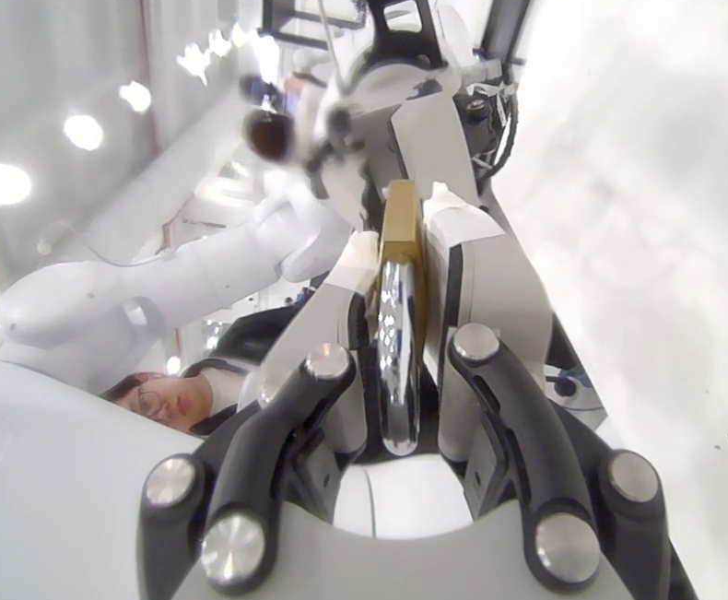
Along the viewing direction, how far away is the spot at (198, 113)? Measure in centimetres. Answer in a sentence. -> The depth of the spot at (198, 113) is 554 centimetres.
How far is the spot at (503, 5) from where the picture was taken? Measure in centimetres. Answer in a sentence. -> From the lens, the spot at (503, 5) is about 116 centimetres away.
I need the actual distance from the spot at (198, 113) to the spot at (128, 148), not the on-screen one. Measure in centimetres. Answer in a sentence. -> The vector from the spot at (198, 113) to the spot at (128, 148) has a length of 104 centimetres.
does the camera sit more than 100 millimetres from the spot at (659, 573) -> No
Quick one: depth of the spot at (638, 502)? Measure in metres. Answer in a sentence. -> Relative to the camera, the spot at (638, 502) sits at a depth of 0.07 metres.
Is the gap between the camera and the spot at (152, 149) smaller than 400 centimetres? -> No
